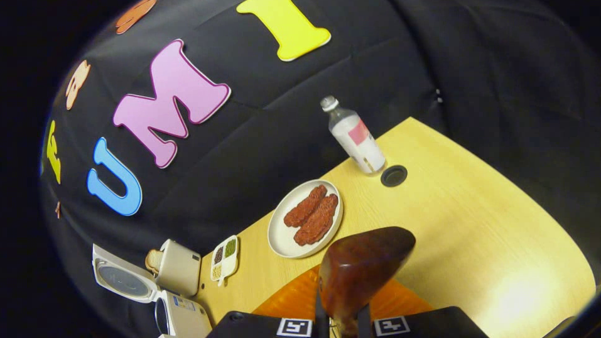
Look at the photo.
The camera is separated from the wooden spoon at column 358, row 266 by 2.2 in.
The distance between the lens and the surface at column 370, row 136 is 15.2 in.
The z-distance from the camera to the surface at column 331, row 105 is 14.0 in.
The estimated distance from the wooden spoon at column 358, row 266 to the surface at column 331, row 105 is 13.7 in.
From the viewpoint of this photo, the surface at column 211, row 93 is 20.2 in away.
From the viewpoint of this photo, the surface at column 326, row 145 is 25.7 in away.
The surface at column 385, row 162 sits 16.1 in from the camera.
In the depth comparison of the surface at column 425, row 217 and the surface at column 297, row 129, the closer one is the surface at column 425, row 217.
